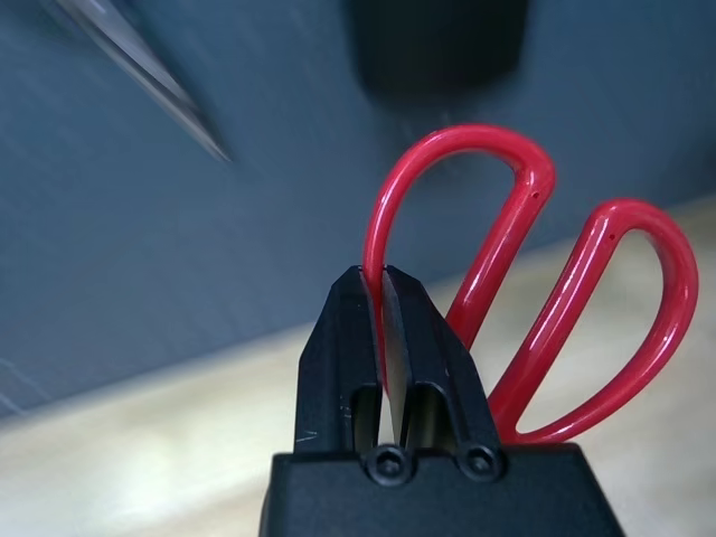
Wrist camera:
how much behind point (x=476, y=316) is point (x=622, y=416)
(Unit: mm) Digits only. 131
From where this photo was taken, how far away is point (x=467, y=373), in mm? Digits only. 88
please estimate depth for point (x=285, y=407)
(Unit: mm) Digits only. 295
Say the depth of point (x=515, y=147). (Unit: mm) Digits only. 114
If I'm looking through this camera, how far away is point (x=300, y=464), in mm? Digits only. 63
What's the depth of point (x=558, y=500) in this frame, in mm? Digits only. 60
